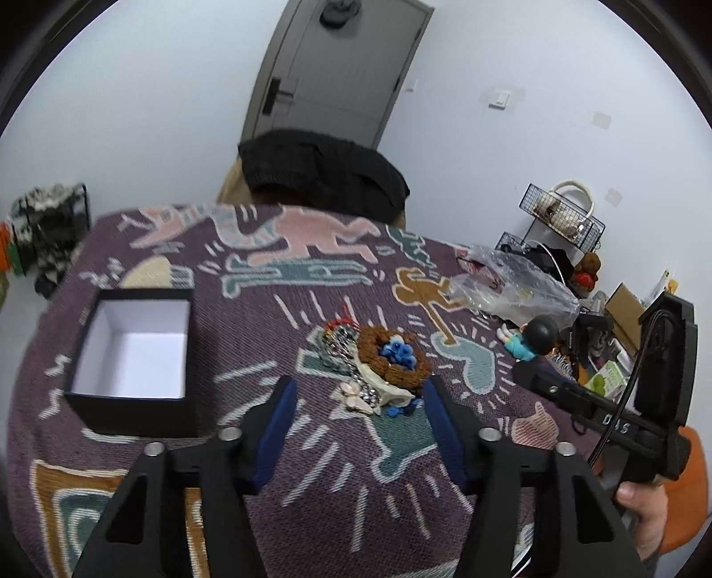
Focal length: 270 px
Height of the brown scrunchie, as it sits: 1.3 inches
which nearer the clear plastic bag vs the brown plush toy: the clear plastic bag
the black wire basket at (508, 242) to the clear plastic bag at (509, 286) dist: 17.6 inches
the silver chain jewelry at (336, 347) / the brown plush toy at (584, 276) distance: 30.0 inches
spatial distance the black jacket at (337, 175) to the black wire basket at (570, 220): 27.4 inches
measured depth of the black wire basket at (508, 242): 30.6 inches
